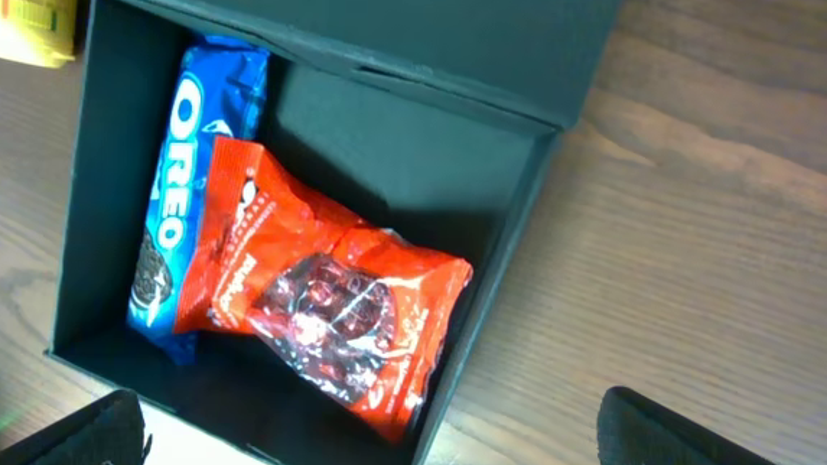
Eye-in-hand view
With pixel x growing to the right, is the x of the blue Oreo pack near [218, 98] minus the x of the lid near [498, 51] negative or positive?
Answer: negative
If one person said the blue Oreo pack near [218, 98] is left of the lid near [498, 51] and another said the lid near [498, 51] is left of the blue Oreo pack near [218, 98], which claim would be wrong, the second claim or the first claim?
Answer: the second claim
